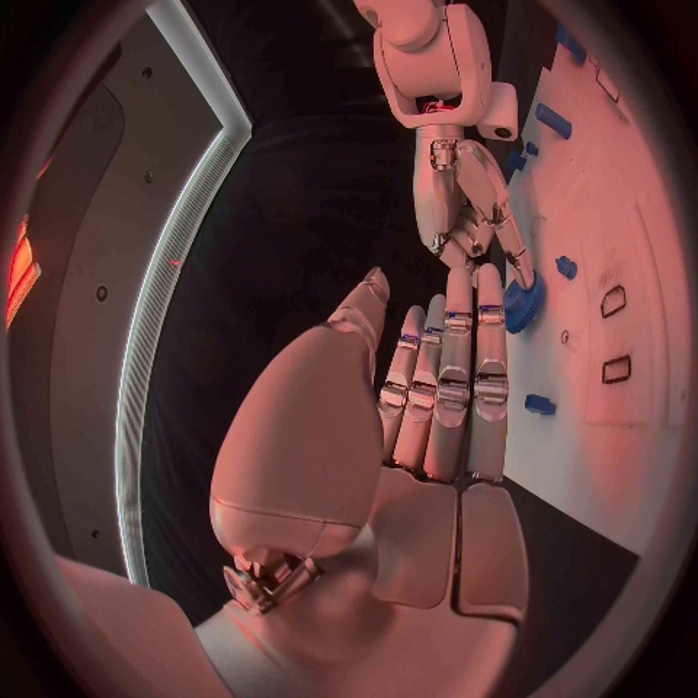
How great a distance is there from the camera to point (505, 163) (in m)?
0.263

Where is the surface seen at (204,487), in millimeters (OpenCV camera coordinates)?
(-684, 511, 671)

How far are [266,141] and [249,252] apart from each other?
2.394ft

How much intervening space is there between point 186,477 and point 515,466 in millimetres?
1206

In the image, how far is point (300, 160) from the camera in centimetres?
80.4

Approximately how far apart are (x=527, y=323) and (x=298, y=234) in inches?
30.49

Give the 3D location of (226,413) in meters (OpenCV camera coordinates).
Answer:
(-0.516, 0.210, 0.692)

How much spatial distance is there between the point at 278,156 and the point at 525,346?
1255 mm

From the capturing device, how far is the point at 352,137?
29.78 inches

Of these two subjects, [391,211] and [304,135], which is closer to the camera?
[391,211]

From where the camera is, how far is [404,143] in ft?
2.275

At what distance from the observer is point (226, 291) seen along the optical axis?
780 mm

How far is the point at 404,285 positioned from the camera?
0.609 meters

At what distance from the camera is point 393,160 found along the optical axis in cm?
68.9

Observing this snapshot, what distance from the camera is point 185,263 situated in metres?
0.914

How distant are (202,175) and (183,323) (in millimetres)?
817

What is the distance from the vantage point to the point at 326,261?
681 millimetres

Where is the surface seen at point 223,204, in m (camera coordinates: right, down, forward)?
(-0.775, -0.693, 0.911)

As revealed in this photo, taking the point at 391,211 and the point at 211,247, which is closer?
the point at 391,211

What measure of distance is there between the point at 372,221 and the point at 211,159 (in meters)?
1.247
